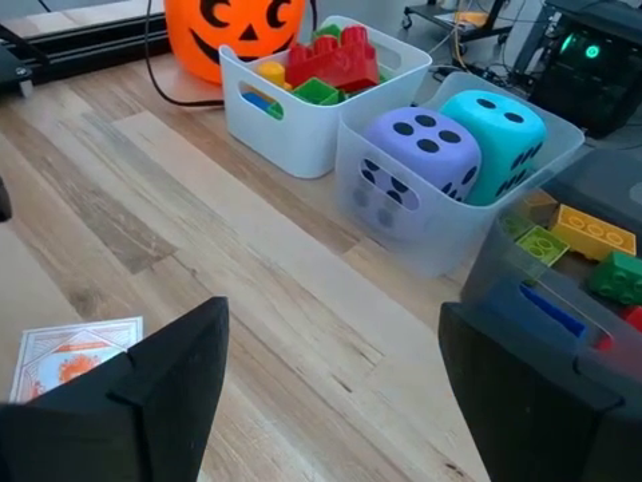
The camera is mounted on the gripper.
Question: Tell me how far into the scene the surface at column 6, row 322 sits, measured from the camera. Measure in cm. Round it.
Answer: 26

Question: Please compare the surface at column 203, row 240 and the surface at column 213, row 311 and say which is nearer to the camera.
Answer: surface at column 213, row 311

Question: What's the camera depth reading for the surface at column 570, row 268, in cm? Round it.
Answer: 39

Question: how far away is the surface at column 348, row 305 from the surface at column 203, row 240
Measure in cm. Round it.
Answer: 12

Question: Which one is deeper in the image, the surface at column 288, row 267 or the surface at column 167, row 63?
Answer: surface at column 167, row 63

